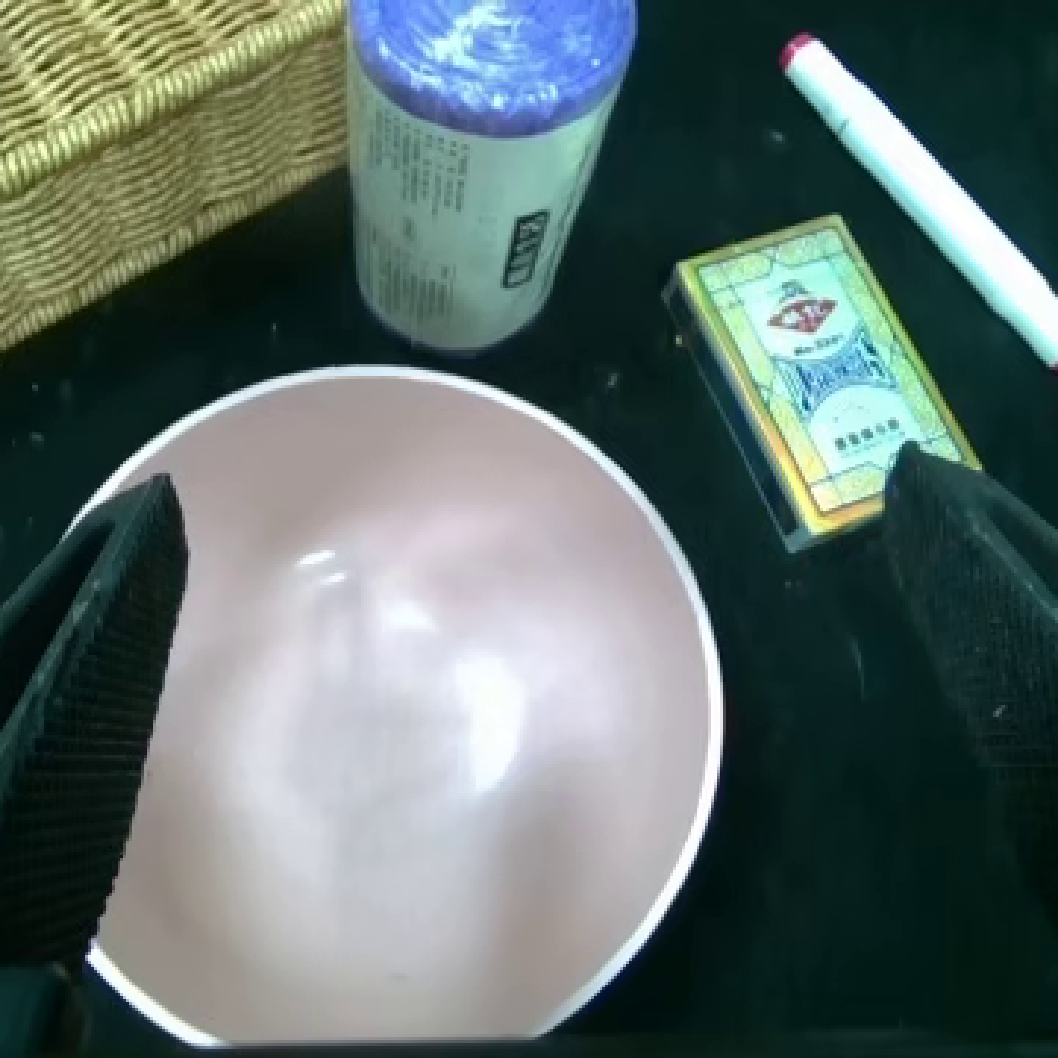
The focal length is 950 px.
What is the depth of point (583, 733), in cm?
24.6
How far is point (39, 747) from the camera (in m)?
0.08
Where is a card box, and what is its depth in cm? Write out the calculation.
Pixel: (824, 374)
Endpoints: (723, 418), (904, 327)
Span in pixels = √((904 − 723)² + (418 − 327)²) = 203 px
True span ≈ 6.6 cm
Depth = focal length × true span / span in pixels = 950 × 6.6 / 203 = 30.9 cm
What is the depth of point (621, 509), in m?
0.22
